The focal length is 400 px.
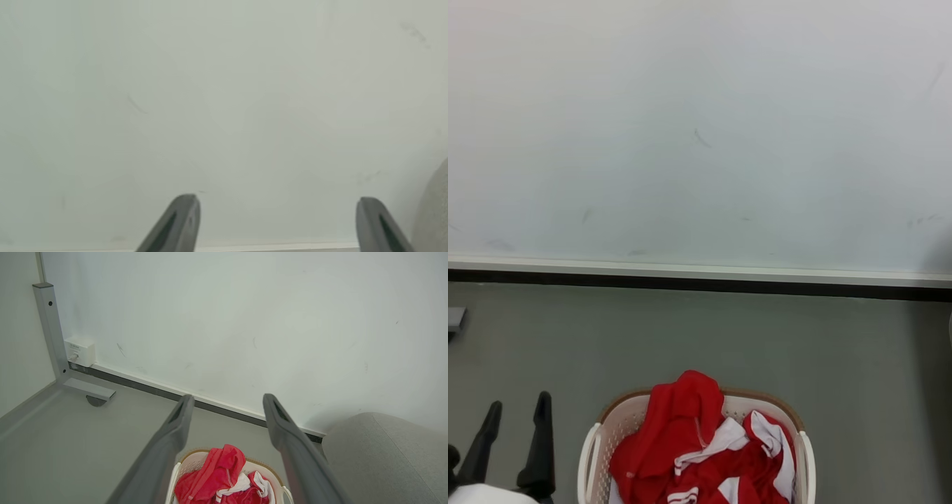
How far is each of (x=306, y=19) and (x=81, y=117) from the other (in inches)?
15.65

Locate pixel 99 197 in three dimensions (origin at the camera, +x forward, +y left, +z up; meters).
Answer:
(0.771, 0.232, -0.135)

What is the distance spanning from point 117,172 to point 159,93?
18.1cm

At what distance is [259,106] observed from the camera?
622 millimetres

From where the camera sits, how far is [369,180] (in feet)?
2.059

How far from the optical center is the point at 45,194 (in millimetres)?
798

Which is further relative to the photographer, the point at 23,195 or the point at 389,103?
the point at 23,195

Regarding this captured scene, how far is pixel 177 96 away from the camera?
64.8cm

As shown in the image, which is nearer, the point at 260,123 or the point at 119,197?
the point at 260,123

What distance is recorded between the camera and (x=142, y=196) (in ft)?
2.451

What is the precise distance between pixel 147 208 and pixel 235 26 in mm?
378

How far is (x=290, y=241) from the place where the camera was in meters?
0.717

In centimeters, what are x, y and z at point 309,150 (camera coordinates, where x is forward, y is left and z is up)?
(63.2, -13.5, -3.9)

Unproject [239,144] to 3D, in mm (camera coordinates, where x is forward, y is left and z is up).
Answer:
(657, -23, -30)

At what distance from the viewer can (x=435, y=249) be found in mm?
373

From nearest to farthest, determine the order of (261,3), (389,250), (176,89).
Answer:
1. (389,250)
2. (261,3)
3. (176,89)

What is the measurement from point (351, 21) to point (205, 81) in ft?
0.748

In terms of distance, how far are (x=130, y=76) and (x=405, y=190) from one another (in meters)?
0.473

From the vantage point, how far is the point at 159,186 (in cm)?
73.0

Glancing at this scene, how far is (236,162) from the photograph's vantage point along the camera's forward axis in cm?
67.3

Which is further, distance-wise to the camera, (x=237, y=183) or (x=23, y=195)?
(x=23, y=195)

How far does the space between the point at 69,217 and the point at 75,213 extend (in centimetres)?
2.2

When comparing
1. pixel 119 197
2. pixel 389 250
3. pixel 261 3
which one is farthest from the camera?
pixel 119 197
